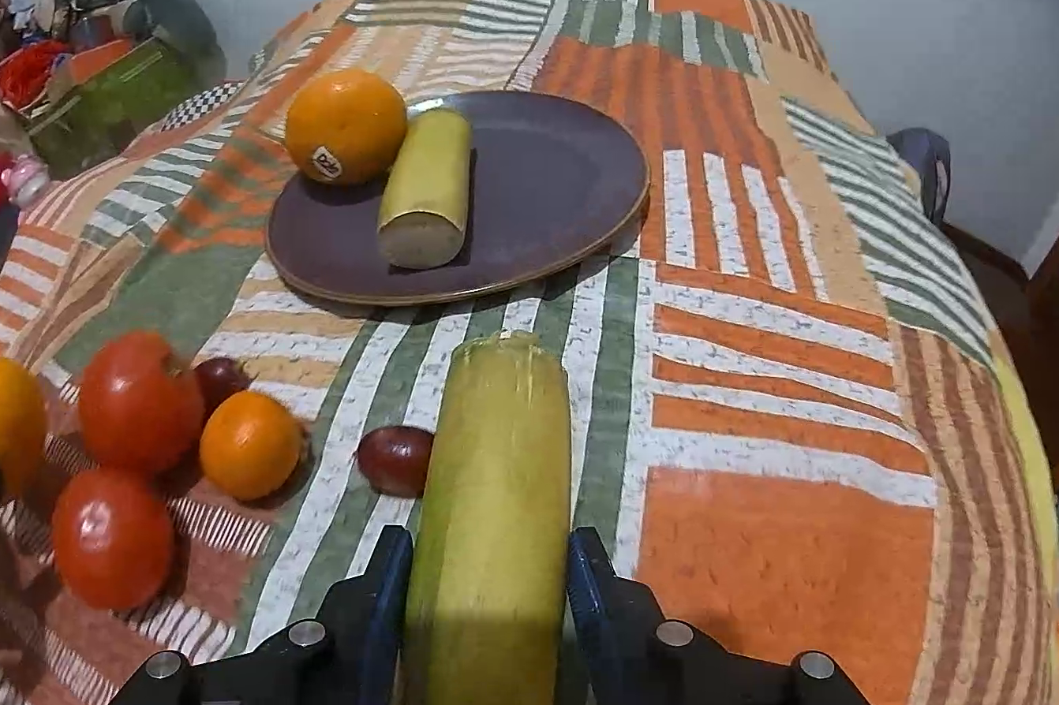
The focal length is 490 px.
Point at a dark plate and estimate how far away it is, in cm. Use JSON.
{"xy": [559, 173], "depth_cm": 21.9}
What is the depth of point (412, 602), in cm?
9.7
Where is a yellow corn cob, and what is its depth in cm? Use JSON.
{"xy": [488, 565], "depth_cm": 9.5}
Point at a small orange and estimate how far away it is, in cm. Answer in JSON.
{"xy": [348, 120], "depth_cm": 20.3}
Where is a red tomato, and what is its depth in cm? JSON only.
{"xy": [111, 526], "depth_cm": 11.2}
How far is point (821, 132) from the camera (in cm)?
27.8
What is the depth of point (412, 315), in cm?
18.4
